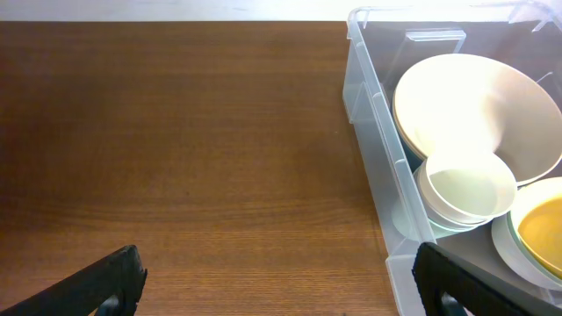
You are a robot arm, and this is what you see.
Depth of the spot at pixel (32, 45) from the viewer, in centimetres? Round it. 52 cm
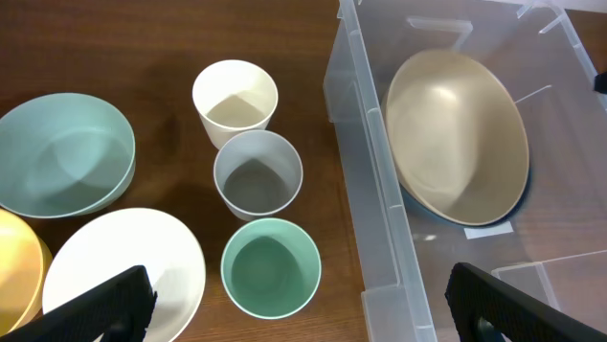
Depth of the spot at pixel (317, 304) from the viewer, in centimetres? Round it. 32 cm
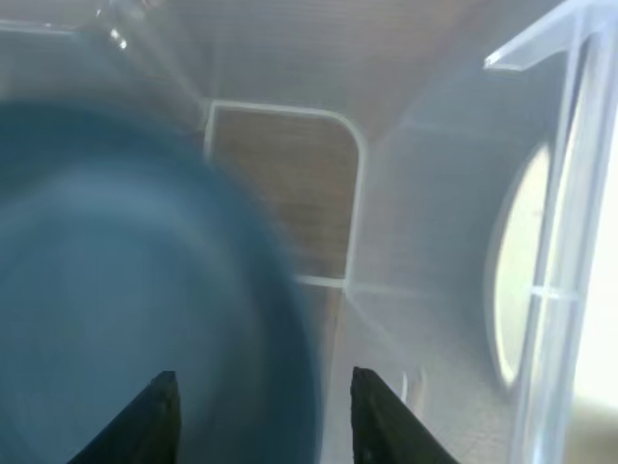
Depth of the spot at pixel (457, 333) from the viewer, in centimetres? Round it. 21 cm
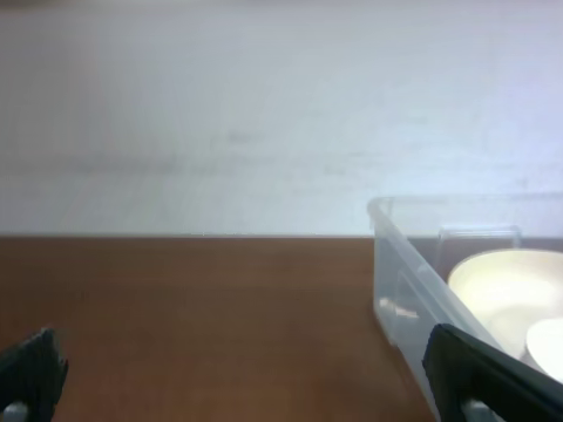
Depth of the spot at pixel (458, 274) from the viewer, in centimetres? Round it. 42 cm
